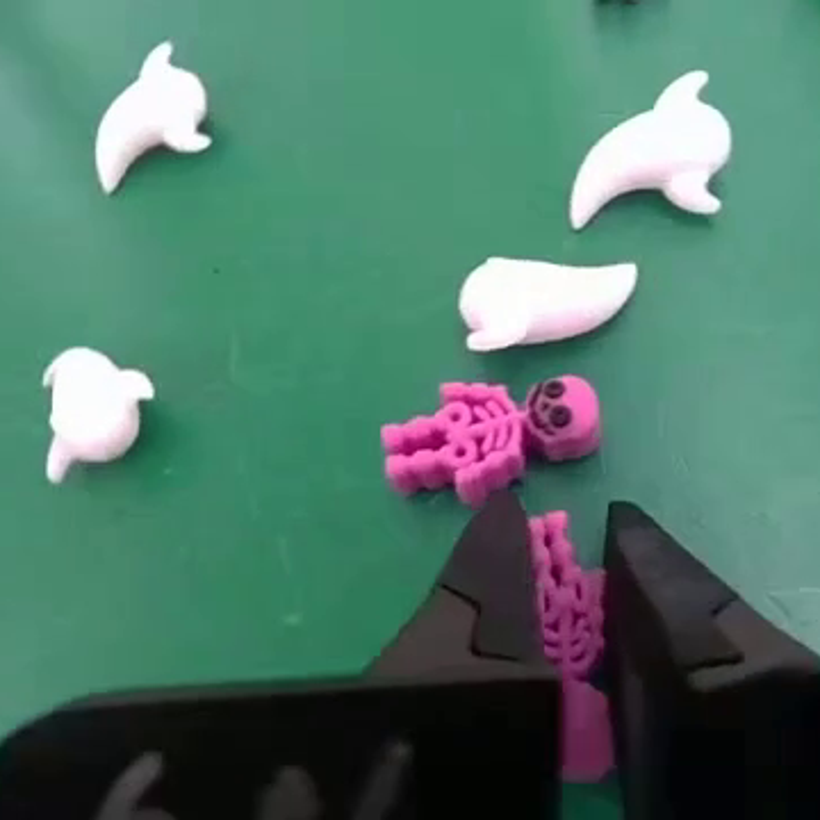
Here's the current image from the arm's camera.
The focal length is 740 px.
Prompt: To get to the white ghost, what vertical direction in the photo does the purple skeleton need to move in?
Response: Up.

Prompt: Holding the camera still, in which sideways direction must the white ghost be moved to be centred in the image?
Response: Left.

